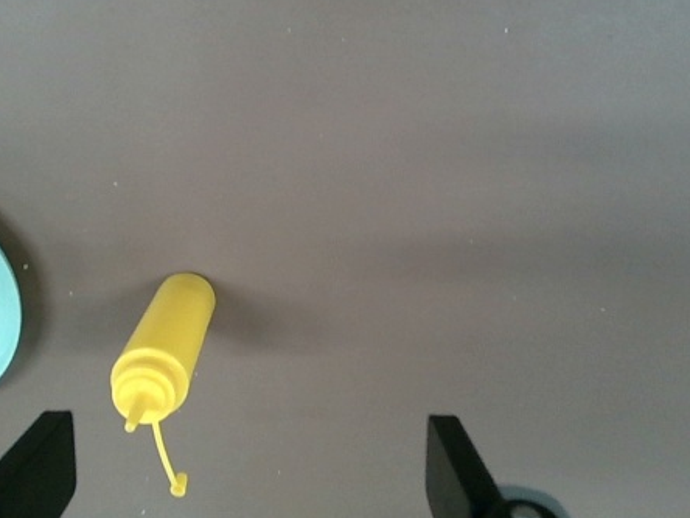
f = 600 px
the bottle near (156, 366) side relative to gripper (left/right): left
the bottle near (156, 366) forward separation from fingertips along the approach axis: 19.6 cm
